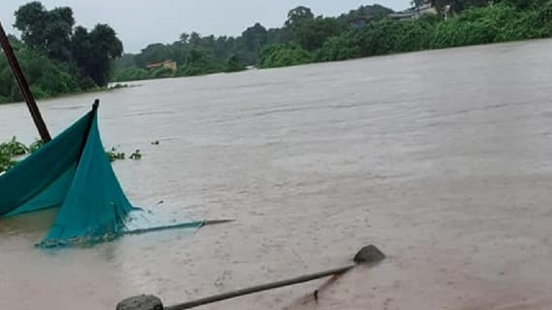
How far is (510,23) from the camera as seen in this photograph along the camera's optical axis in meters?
46.9

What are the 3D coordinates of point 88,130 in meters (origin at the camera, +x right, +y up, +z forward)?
(-1.84, 0.24, 6.95)

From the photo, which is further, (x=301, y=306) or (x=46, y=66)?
(x=46, y=66)

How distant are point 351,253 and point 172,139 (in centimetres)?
999

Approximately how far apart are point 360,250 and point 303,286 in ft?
2.36

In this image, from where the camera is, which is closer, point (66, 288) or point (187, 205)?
point (66, 288)

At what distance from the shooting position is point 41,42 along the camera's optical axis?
48.2m

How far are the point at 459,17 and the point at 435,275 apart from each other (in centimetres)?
4996

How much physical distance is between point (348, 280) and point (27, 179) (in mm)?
3989

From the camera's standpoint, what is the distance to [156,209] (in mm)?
7924

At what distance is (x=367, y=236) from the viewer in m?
5.88

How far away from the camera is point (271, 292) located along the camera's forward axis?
4.72m

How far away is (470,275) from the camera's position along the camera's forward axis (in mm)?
4685

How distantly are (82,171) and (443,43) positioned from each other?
157 feet

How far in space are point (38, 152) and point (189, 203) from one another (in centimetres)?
179

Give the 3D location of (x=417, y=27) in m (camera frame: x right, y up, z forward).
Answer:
(10.97, 9.86, 55.08)

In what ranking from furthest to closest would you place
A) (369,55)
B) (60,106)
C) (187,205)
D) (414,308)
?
(369,55), (60,106), (187,205), (414,308)

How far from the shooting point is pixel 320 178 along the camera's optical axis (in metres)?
8.53

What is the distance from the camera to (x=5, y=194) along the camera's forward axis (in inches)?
291

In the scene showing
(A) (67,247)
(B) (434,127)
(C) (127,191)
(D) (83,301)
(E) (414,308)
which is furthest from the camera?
(B) (434,127)

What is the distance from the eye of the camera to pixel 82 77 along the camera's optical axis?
164 ft

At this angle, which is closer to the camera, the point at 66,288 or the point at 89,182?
the point at 66,288

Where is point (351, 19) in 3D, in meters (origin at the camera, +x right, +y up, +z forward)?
(7.96, 14.27, 74.64)
